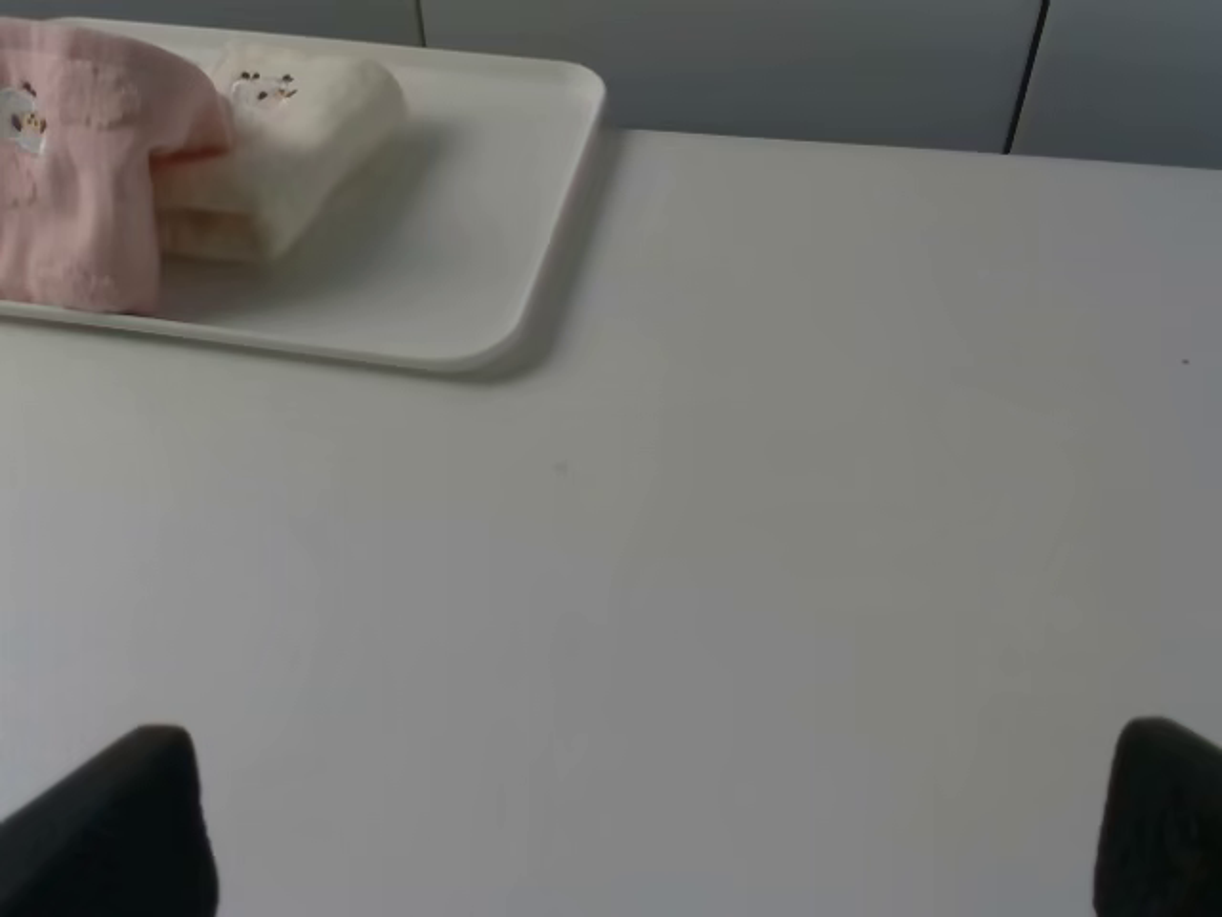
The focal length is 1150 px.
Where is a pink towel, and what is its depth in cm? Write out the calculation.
Pixel: (96, 104)
Opposite edges: (115, 37), (115, 310)
Apparent size = 310 - 37 = 273 px
Actual size ≈ 10.9 cm
Depth = focal length · actual size / apparent size = 1150 · 10.9 / 273 = 45.9 cm
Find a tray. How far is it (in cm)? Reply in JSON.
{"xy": [417, 272], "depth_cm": 53.5}
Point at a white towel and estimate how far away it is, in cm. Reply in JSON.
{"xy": [312, 115], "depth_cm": 53.9}
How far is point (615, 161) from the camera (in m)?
0.593
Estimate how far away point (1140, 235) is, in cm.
54.8
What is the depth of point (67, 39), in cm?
46.2
